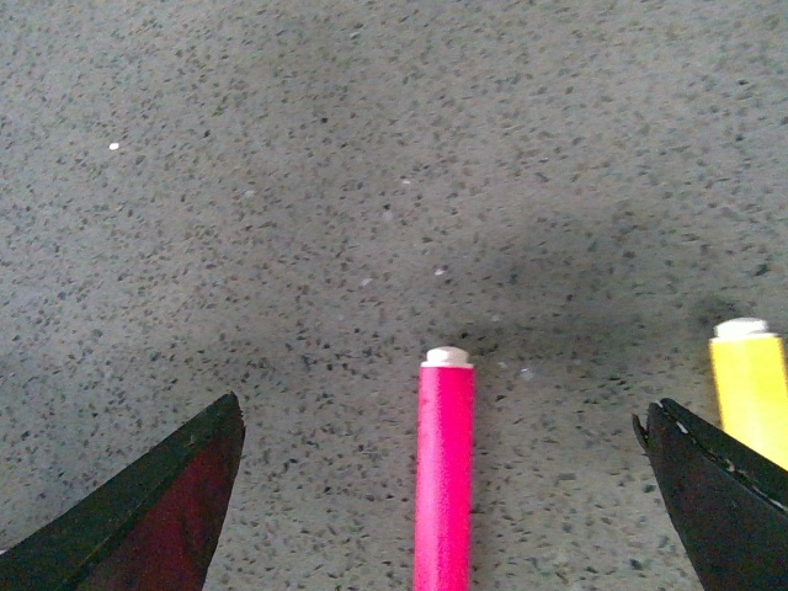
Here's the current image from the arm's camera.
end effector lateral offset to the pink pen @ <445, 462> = right: 0.006 m
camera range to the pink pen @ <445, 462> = 0.134 m
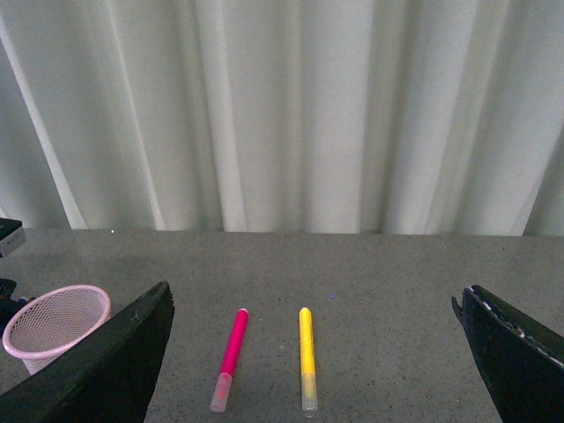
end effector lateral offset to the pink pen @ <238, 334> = left: 0.062 m
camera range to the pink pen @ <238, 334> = 0.429 m
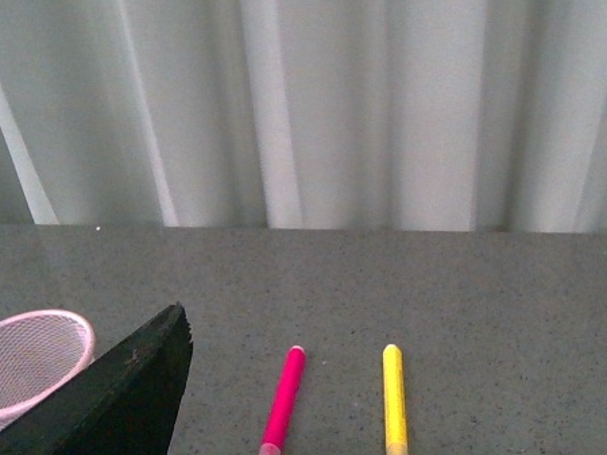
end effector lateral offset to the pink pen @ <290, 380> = left: 0.063 m
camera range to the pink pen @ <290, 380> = 0.433 m
